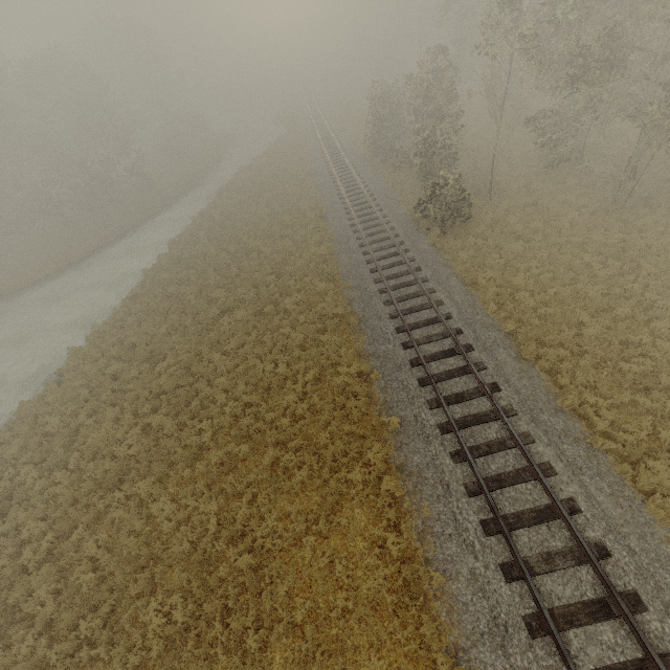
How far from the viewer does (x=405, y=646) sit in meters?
8.04

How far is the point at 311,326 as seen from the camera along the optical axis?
1636cm

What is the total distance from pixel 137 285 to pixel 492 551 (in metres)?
27.1

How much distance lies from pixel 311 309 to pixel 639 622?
50.3ft

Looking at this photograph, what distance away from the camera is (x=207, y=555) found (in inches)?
397

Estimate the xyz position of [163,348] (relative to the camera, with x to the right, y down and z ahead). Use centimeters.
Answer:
(-921, 70, 1803)

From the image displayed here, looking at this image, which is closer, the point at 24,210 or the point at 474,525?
the point at 474,525

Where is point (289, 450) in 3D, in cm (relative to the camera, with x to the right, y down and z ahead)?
(-168, 427, 1237)

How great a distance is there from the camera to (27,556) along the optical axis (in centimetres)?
1125

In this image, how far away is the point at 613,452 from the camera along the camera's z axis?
973cm

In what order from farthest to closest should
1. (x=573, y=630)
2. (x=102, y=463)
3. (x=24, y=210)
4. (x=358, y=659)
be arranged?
(x=24, y=210), (x=102, y=463), (x=358, y=659), (x=573, y=630)

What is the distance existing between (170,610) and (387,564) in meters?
6.33

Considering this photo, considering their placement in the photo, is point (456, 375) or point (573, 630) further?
point (456, 375)

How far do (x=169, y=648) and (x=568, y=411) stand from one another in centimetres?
1345

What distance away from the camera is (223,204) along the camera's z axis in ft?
108

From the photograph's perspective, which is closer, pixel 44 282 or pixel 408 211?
pixel 408 211

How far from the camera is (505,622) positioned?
748 cm

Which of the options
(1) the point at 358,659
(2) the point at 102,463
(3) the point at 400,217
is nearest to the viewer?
(1) the point at 358,659
